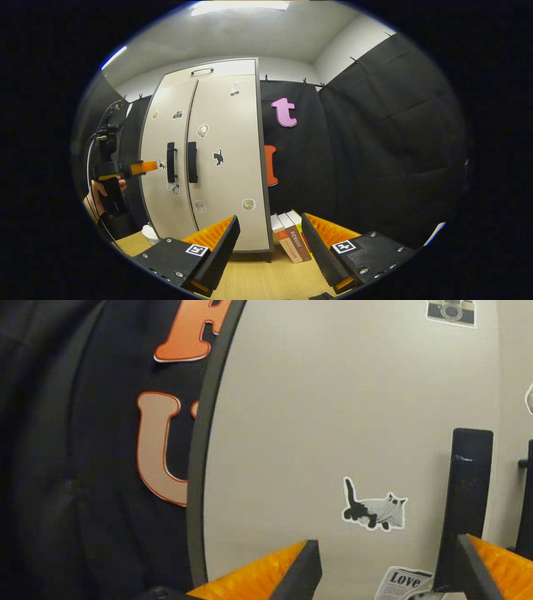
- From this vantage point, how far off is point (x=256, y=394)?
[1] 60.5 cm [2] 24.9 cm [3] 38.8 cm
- 2
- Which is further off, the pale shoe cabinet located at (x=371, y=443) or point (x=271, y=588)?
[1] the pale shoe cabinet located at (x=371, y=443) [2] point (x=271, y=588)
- 1
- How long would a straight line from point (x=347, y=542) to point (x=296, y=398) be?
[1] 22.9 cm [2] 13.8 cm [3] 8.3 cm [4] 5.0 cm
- 2
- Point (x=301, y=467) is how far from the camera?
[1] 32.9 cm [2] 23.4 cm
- 2
